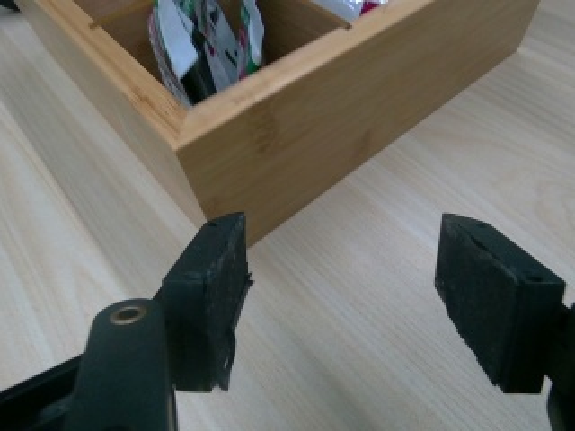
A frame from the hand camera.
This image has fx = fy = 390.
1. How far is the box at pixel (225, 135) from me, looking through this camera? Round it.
12 cm, roughly.
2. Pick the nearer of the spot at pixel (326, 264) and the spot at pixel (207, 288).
It's the spot at pixel (207, 288).
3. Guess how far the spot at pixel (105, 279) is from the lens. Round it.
I'd estimate 18 cm.
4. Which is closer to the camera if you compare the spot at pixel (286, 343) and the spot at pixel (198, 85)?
The spot at pixel (198, 85) sits closer.
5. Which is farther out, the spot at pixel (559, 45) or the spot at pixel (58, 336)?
The spot at pixel (559, 45) is farther.
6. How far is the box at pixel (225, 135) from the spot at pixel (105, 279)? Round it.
Roughly 10 cm in a straight line.
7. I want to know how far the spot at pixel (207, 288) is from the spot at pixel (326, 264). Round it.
Approximately 11 cm.
